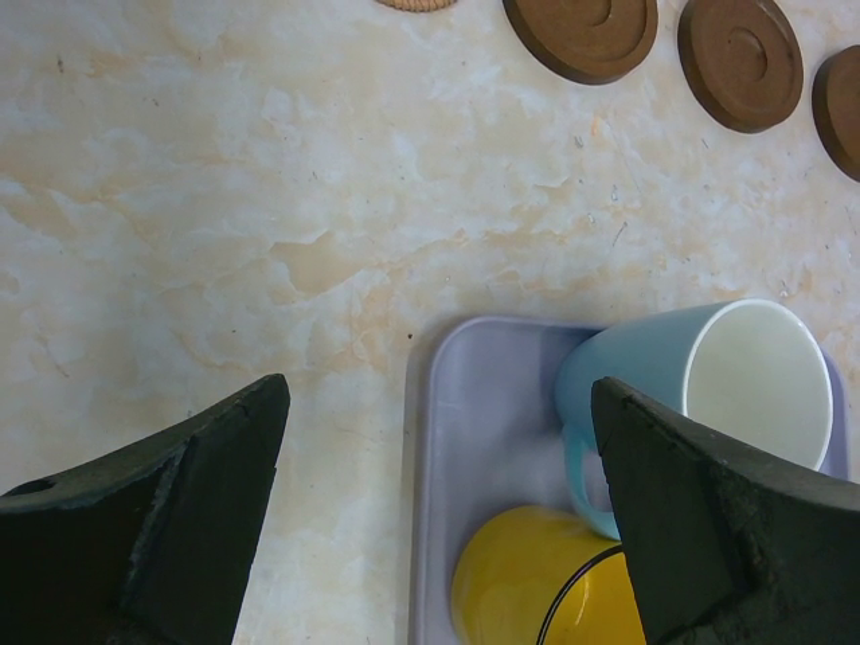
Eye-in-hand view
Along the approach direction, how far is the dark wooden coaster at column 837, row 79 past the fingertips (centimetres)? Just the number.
32.0
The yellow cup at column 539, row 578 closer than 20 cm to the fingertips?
yes
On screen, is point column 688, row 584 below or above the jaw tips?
below
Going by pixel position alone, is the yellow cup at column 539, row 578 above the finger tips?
no
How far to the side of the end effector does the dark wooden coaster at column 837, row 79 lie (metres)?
0.303 to the right
